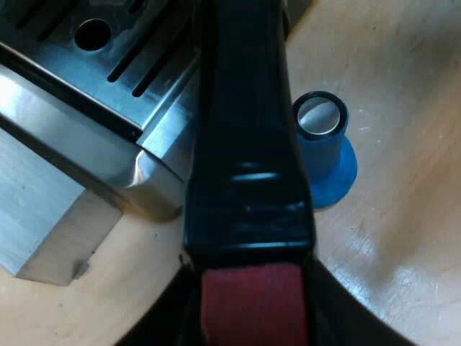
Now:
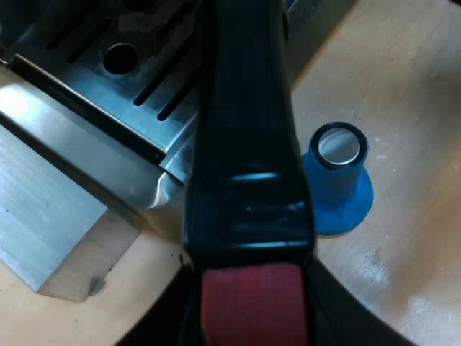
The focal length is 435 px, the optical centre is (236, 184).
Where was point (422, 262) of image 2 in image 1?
[408, 232]
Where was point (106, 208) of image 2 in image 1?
[84, 189]
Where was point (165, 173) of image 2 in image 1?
[142, 150]
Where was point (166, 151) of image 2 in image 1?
[142, 128]
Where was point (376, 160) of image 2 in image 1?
[359, 131]
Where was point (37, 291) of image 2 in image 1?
[15, 275]
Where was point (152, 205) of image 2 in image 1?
[131, 184]
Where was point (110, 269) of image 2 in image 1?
[93, 252]
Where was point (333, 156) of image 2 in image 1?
[313, 126]
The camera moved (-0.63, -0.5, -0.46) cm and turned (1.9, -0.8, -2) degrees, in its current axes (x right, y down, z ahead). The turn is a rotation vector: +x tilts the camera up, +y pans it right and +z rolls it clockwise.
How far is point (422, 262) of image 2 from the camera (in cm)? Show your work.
Same point in image 1: (408, 232)
Lens distortion: small
Corrected for the turn = (408, 232) rotated by (-1.9, 0.8, 2) degrees = (414, 253)
Parallax in y = 253 - 262 = -9 px, too small to triangulate
Depth by eye ~ 23.7 cm
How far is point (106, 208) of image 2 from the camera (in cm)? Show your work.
Same point in image 1: (84, 189)
Lens distortion: small
Corrected for the turn = (84, 189) rotated by (-1.9, 0.8, 2) degrees = (90, 198)
Parallax in x = 90 - 106 = -16 px
Pixels from centre = 90 - 236 = -146 px
Depth = (focal length * move right - pixels from centre * move ahead) / parallax = (435 * (-0.63) - (-146) * (-0.46)) / (-16) = (-274.05 - 67.16) / (-16) = -341.21 / (-16) = 21.3 cm
